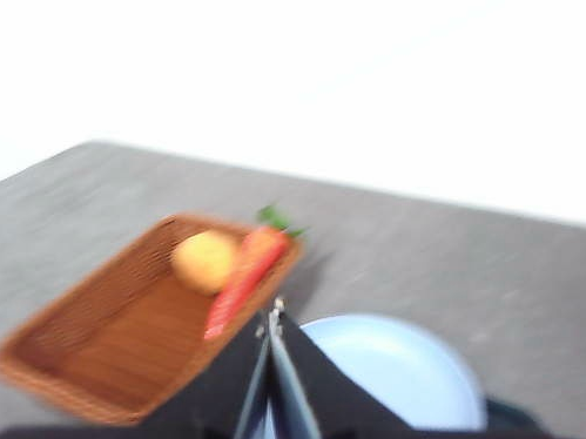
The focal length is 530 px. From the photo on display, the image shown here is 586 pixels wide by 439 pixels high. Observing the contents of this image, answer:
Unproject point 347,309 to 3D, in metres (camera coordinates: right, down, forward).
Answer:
(0.061, 0.101, 0.597)

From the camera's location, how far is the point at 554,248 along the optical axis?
679 millimetres

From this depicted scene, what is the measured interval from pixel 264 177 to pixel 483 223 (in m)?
0.352

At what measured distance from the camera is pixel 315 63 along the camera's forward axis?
0.790 m

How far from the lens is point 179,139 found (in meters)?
0.973

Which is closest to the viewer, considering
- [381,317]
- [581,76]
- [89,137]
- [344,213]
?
[381,317]

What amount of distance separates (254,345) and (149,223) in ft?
2.299

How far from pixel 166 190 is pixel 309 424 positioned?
0.818 metres

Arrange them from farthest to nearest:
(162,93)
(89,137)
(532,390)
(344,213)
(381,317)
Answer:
(89,137), (162,93), (344,213), (381,317), (532,390)

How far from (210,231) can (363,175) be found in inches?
12.03

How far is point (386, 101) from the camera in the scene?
767 mm

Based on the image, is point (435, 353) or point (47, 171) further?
point (47, 171)

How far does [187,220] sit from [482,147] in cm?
41.0

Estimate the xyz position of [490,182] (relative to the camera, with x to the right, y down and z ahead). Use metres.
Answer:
(0.275, -0.052, 0.755)

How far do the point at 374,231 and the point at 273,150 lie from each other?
0.840 ft

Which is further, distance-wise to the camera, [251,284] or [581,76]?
[581,76]

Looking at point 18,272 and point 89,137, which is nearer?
point 18,272

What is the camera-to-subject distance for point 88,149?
3.417ft

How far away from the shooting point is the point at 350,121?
808mm

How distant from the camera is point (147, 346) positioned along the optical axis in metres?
0.540

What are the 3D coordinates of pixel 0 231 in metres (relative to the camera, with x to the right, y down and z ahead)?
(-0.436, 0.018, 0.776)

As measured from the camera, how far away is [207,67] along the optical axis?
2.873 feet

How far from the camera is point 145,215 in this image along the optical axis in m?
0.799
